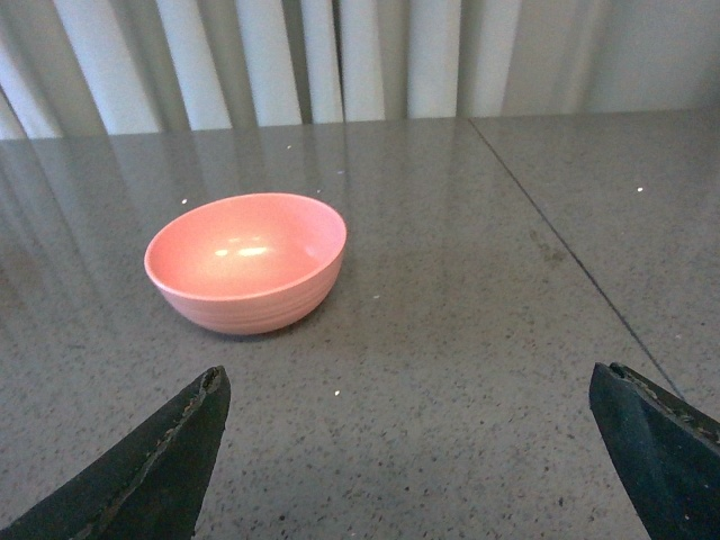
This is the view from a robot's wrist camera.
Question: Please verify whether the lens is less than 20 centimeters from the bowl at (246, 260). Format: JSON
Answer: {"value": false}

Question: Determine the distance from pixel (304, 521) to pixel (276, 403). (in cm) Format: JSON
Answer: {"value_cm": 7.0}

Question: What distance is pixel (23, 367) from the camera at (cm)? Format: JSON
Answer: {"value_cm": 28.5}

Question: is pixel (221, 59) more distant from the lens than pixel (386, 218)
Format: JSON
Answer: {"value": true}

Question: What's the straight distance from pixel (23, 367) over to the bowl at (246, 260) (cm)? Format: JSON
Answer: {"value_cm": 16.5}

